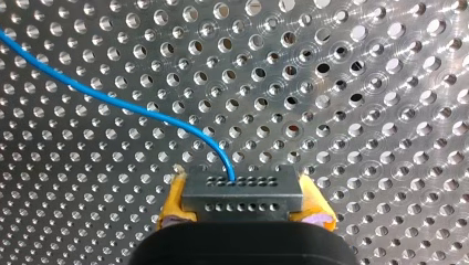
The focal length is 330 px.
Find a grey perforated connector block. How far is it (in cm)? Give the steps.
Location: (259, 198)
Edge pixels: (182, 194), (301, 193)
Size in pixels = sqrt((301 - 182)^2 + (194 - 193)^2) = 119 px
True size ≈ 4.0 cm
Distance from the camera = focal length * true size / size in pixels = 330 * 4.0 / 119 = 11.1 cm
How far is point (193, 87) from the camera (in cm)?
23.0
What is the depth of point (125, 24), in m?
0.222
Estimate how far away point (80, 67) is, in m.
0.245
